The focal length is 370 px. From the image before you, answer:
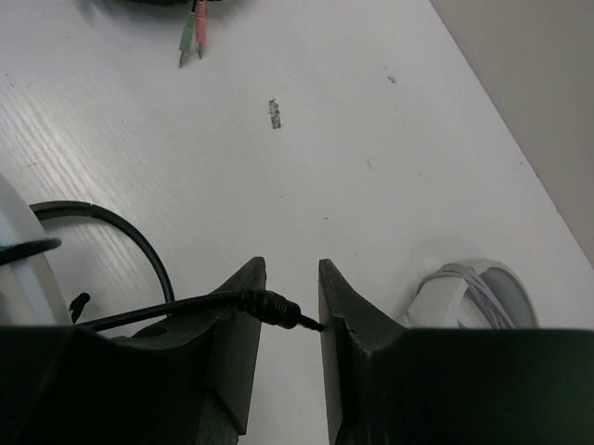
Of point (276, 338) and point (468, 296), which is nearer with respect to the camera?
point (276, 338)

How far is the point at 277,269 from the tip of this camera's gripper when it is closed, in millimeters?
184

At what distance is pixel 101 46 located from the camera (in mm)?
302

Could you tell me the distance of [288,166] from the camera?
0.354 m

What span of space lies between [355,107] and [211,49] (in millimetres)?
161

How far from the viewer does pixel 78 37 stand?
0.970 feet

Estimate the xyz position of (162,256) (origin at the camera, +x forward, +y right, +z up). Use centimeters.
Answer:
(29.1, -11.4, -2.9)

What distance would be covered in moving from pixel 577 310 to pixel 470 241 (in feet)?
0.705

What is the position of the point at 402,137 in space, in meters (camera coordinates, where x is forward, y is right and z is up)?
(0.424, 0.113, 0.096)

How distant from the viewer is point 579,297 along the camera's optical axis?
508 mm

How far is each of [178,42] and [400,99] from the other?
0.830 feet

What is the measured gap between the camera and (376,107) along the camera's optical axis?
41.6cm

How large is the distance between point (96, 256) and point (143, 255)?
0.105ft

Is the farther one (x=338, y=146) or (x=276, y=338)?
(x=338, y=146)

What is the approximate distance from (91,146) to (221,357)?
27.5 centimetres

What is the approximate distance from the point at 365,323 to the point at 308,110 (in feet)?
1.067

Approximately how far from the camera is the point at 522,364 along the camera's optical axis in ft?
0.103

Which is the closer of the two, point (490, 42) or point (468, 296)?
point (468, 296)

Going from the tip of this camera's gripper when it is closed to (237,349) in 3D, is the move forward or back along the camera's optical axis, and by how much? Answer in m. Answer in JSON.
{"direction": "back", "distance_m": 0.057}

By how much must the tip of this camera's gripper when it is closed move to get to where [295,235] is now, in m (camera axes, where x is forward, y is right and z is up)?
(0.195, -0.003, 0.005)

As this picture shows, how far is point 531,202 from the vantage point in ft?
1.649

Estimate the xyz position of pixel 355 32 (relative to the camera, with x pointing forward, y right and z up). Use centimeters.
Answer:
(42.5, 5.9, 22.0)

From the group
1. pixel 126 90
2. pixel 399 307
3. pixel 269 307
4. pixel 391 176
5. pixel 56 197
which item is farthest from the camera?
pixel 391 176

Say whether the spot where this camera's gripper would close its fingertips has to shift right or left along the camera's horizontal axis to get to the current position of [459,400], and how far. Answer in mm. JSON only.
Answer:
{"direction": "right", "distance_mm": 19}

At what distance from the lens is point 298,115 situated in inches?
14.58

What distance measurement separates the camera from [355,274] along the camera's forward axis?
0.363 meters

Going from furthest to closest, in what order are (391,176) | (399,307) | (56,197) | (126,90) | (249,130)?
(391,176)
(399,307)
(249,130)
(126,90)
(56,197)
